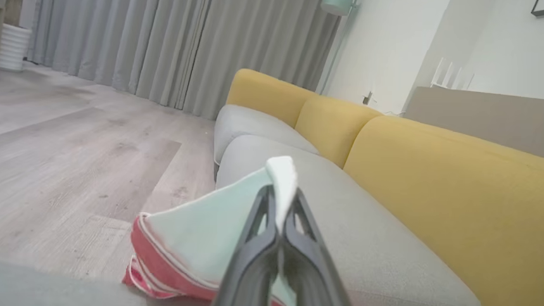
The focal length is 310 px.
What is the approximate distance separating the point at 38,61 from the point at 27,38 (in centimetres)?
77.5

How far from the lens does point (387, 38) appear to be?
7.528 ft

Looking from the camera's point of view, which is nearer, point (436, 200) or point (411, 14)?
point (436, 200)

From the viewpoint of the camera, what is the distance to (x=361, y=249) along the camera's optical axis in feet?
2.024

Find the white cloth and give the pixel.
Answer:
(202,232)

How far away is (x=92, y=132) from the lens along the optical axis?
72.29 inches

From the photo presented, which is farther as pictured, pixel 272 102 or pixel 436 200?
pixel 272 102

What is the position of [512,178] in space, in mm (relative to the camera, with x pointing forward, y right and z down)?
(736, 592, 63)

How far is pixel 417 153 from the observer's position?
1103 mm

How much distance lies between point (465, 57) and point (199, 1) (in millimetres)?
2595

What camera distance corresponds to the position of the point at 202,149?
7.396 ft

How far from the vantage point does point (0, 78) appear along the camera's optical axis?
2.253 m

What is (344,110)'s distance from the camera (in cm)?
184.1

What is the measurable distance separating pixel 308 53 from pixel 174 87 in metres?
1.532

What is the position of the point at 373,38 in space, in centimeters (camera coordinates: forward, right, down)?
(251.9, 81.7, -91.9)

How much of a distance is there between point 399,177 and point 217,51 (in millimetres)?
2762

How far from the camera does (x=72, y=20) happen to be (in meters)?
3.160

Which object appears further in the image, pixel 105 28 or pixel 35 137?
pixel 105 28
